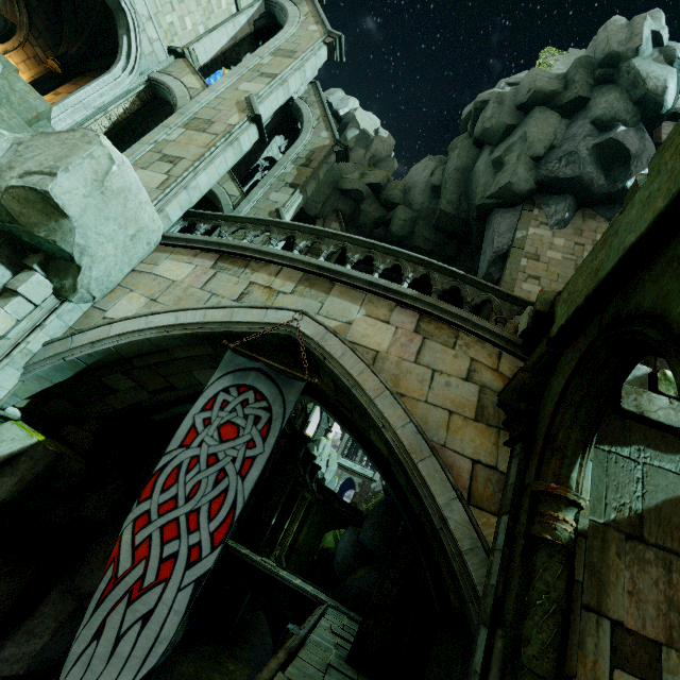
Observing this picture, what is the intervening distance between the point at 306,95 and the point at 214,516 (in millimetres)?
22665

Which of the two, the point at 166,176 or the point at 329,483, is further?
the point at 329,483

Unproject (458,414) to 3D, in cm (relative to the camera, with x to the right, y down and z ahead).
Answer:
(198, 125, 568)

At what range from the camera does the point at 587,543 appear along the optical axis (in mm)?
3891

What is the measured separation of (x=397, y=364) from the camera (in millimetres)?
6242

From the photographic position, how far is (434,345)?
21.0 ft

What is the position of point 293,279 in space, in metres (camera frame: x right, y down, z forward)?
(-1.02, -1.33, 7.52)

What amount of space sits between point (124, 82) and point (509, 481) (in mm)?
16581

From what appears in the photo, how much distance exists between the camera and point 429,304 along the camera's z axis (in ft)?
22.0

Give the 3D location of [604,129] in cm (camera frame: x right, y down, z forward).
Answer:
(1099, -878, 1415)

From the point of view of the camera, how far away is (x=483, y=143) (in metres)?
19.2

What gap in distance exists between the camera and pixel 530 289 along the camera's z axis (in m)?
12.4

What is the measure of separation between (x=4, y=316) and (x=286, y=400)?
5572 mm

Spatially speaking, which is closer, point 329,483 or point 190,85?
point 190,85

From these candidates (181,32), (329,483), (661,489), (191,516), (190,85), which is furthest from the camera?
(329,483)

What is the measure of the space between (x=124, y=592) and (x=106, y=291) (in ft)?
19.1

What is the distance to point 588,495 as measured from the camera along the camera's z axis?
3977 mm

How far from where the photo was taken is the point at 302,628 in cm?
1055

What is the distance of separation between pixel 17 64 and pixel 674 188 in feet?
69.9

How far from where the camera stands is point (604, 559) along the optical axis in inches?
150

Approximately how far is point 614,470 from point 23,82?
1308 cm

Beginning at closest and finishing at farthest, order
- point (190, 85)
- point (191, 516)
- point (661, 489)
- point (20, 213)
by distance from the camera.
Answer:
1. point (661, 489)
2. point (191, 516)
3. point (20, 213)
4. point (190, 85)
